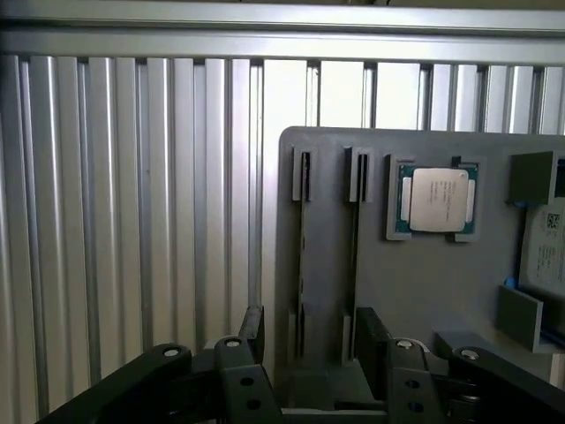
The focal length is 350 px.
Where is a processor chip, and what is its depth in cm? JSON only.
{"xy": [438, 199], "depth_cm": 22.9}
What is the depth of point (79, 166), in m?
0.245
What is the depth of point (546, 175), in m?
0.208
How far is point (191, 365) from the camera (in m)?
0.099
